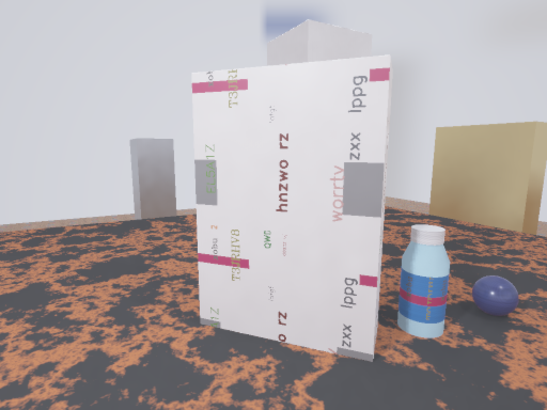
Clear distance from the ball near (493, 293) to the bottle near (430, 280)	5.3 cm
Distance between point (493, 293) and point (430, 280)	9.5 cm
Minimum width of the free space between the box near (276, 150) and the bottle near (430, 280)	2.6 cm
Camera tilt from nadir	80°
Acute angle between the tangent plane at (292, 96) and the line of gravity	0°
